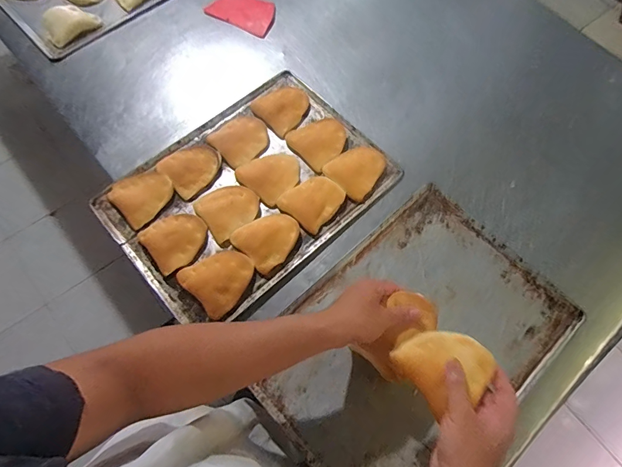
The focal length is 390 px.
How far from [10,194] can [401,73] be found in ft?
5.25

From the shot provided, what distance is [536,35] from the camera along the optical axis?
83.8 centimetres

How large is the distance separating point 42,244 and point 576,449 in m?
2.09

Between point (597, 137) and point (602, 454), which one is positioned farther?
point (602, 454)

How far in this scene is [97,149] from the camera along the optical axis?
2.396ft

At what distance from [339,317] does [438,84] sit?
0.57 meters

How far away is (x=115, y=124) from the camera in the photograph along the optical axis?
29.39 inches

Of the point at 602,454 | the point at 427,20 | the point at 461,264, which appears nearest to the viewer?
the point at 461,264

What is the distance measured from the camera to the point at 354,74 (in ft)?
2.60

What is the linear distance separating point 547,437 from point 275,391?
1273 mm

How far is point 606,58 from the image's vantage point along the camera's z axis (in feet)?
2.69

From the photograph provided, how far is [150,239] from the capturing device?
2.066 feet

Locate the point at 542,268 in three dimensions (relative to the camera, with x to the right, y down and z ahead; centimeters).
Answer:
(38.2, 5.8, 62.1)

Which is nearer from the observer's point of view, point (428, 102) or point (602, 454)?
point (428, 102)

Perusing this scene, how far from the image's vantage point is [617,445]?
4.260 feet

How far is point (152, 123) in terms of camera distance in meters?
0.74

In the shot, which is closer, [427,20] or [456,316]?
[456,316]

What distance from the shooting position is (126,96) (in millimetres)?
762

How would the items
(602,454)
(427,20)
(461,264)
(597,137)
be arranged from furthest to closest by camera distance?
(602,454), (427,20), (597,137), (461,264)

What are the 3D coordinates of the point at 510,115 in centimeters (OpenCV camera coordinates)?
(40.2, -23.6, 75.8)

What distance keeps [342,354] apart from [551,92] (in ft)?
2.26

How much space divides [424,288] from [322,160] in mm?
286

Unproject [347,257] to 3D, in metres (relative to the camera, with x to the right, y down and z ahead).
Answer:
(0.061, 0.039, 0.637)
